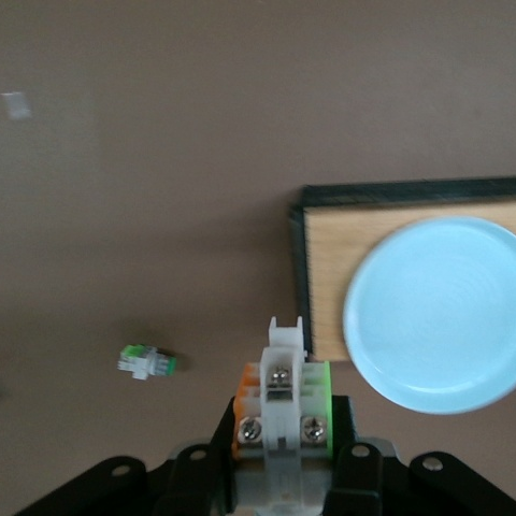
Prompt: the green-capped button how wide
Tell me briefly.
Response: Just about 42 mm.

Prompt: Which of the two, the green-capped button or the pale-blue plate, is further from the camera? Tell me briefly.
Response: That would be the green-capped button.

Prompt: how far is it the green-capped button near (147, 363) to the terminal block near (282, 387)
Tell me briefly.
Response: Estimated: 466 mm.

